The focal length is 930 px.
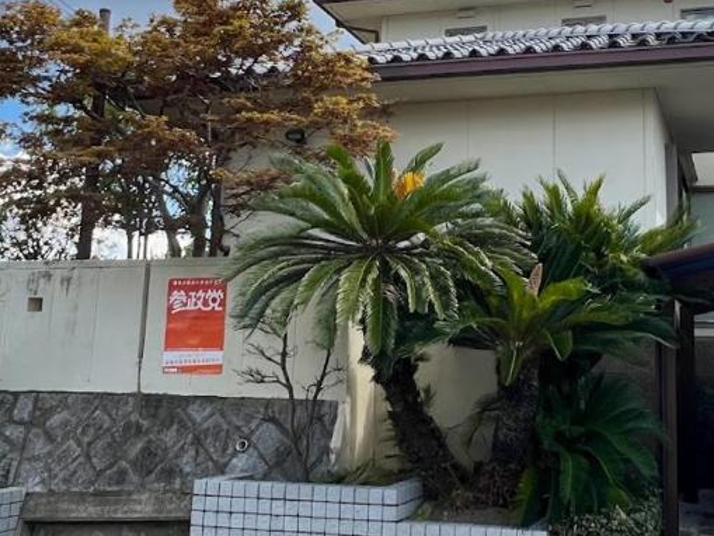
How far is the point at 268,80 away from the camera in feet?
26.8

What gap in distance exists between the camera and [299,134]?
8.71m

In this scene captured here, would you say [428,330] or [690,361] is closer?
[428,330]

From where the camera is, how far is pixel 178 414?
27.9 ft

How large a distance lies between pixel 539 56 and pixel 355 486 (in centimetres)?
422

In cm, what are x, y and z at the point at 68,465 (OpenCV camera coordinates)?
(-245, 168, 865)

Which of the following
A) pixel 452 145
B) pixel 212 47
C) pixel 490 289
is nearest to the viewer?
pixel 490 289

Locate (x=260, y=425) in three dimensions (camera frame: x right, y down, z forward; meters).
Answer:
(-0.79, 1.32, 8.19)

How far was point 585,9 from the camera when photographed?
1373 cm

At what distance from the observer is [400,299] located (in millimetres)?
6500

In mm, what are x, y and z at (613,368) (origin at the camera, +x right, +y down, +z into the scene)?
(2269, 894, 8085)

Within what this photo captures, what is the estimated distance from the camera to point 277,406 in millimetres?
8151

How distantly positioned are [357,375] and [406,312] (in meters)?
1.75

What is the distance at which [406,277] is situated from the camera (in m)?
6.14

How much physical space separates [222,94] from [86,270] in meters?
2.10

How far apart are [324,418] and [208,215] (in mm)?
2385

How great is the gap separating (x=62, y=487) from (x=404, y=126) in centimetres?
463

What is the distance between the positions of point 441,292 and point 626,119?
3693 mm

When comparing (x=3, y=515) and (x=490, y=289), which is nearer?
(x=490, y=289)

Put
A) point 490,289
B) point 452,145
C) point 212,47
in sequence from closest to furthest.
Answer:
point 490,289 < point 212,47 < point 452,145

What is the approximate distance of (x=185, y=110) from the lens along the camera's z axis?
335 inches

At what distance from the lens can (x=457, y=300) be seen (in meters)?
6.36

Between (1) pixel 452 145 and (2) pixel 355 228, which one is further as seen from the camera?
(1) pixel 452 145
